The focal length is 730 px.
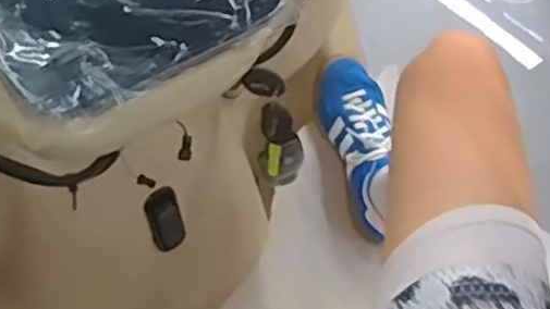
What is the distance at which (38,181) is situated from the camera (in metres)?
0.442

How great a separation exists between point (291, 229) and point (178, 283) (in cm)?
29.9

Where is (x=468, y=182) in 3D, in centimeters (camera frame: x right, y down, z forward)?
(14.8, 2.1, 56.0)

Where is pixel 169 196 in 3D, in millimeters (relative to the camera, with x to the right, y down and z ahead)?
(-91, 36, 635)

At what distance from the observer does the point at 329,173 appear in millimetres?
1043

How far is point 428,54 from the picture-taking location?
0.599m

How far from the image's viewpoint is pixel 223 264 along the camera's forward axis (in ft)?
2.475

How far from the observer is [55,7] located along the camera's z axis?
0.384m

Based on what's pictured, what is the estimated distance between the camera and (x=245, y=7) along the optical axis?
41.5 centimetres

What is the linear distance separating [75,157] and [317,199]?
0.597m

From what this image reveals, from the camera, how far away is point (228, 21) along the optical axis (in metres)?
0.408

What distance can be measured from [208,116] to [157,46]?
0.242 meters

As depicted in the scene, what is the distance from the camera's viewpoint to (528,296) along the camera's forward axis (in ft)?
1.611

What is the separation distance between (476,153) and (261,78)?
183 mm

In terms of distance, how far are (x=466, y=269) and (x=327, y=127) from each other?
54.9cm

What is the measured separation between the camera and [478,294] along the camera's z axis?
488 mm

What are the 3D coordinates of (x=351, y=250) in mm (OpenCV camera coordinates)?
(107, 135, 1042)

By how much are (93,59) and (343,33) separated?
653mm
